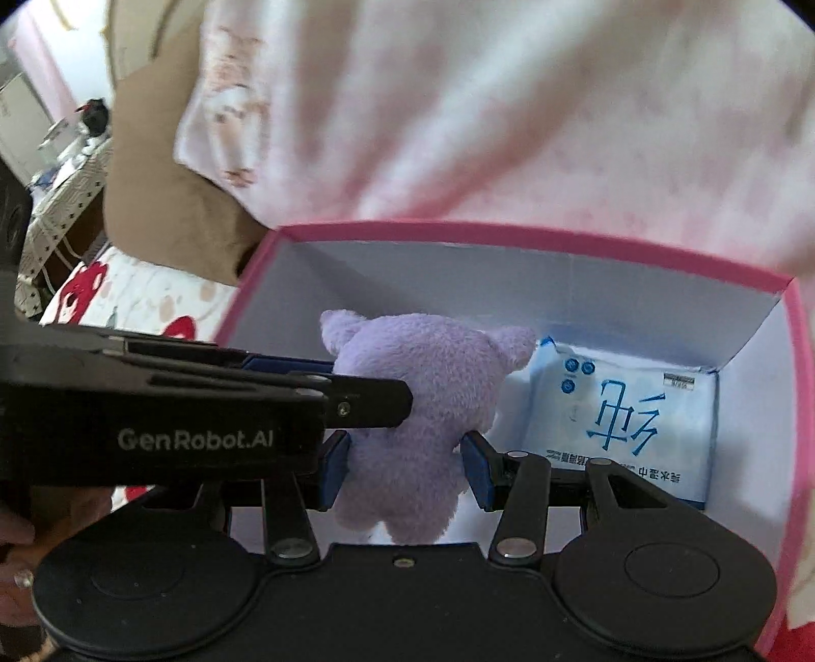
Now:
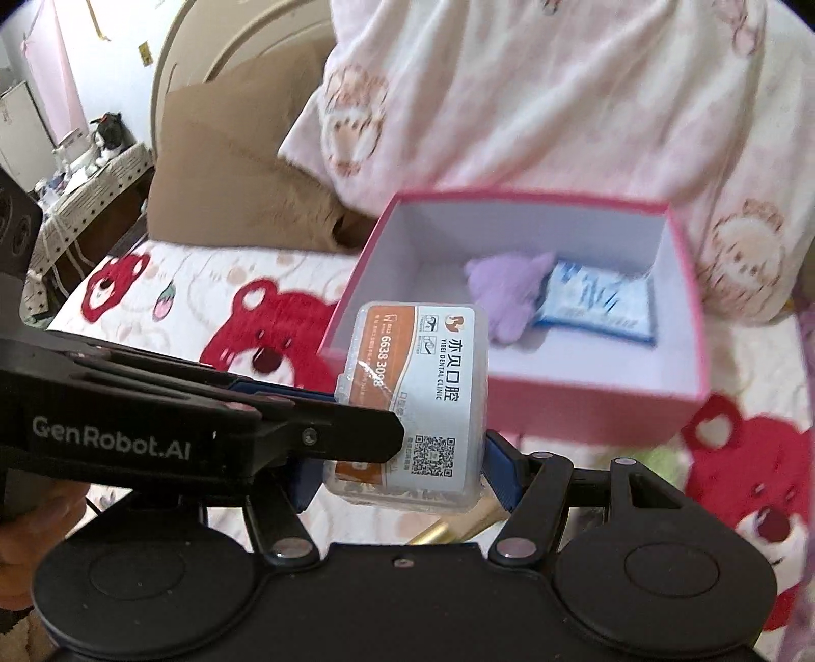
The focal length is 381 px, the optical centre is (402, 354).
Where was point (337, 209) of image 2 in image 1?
[245, 235]
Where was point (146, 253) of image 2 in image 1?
[106, 264]
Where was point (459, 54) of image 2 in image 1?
out of view
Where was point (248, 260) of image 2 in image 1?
[177, 290]
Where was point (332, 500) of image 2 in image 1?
hidden
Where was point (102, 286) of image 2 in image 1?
[68, 303]
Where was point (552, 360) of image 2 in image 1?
hidden
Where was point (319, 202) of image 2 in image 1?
[223, 226]
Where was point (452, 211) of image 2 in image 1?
[367, 254]
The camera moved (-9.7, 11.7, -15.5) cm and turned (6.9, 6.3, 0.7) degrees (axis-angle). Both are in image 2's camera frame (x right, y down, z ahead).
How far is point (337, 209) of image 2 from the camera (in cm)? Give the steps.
Match in image 1: (245, 235)
Lens distortion: too large to triangulate
Depth by eye ≈ 46.7 cm
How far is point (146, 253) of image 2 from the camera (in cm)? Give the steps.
Match in image 1: (106, 264)
Lens distortion: too large to triangulate
Depth by eye ≈ 68.9 cm
